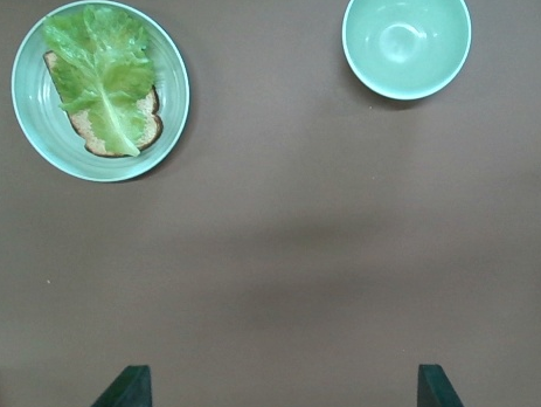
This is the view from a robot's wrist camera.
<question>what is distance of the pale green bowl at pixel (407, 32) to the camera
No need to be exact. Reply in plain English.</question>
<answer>Around 49 centimetres.</answer>
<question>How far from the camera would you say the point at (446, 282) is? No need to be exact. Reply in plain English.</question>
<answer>It's about 54 centimetres away.</answer>
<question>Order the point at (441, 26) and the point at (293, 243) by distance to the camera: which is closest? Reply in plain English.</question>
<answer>It's the point at (441, 26).</answer>
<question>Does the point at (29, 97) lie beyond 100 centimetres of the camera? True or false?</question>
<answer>false</answer>
